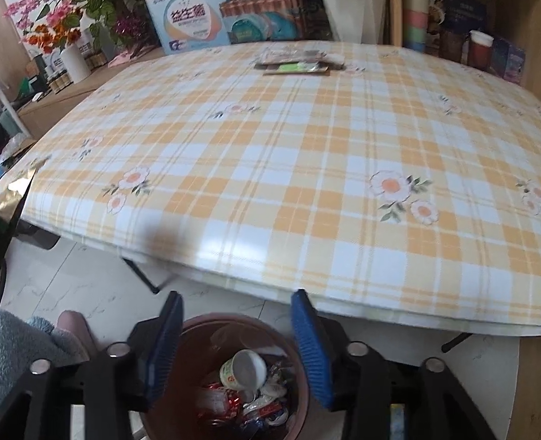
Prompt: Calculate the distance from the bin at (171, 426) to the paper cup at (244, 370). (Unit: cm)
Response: 19.0 cm

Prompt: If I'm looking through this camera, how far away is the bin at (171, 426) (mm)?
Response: 348 mm

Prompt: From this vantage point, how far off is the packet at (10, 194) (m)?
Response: 0.113 m

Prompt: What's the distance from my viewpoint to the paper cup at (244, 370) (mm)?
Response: 492 mm

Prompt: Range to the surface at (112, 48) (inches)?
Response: 38.7 in

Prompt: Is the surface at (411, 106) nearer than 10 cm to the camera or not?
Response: no

